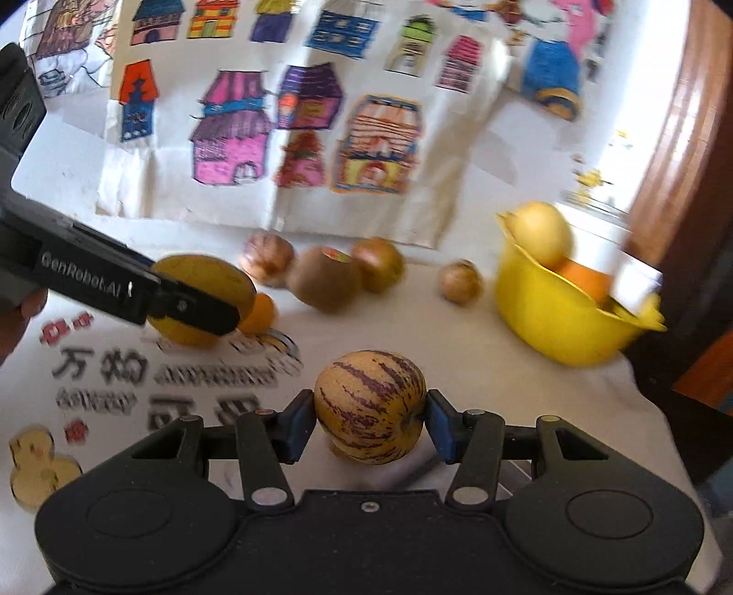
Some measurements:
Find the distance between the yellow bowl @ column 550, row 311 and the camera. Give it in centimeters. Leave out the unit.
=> 28.1
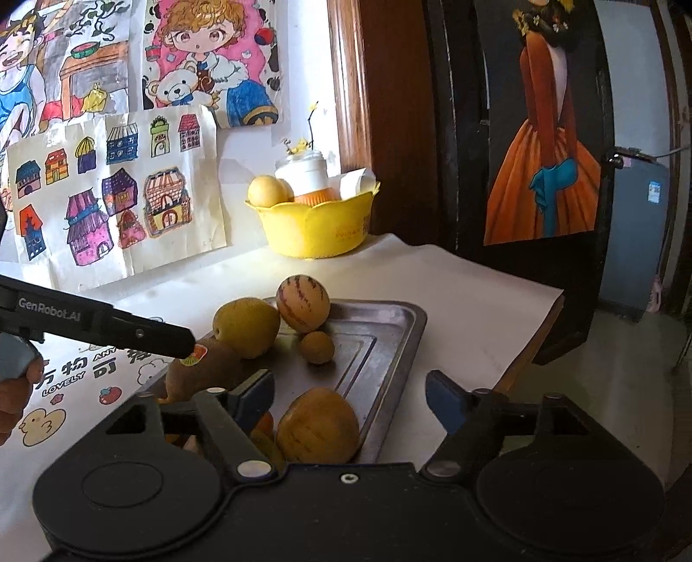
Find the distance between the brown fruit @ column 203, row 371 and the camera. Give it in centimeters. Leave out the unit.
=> 20.7
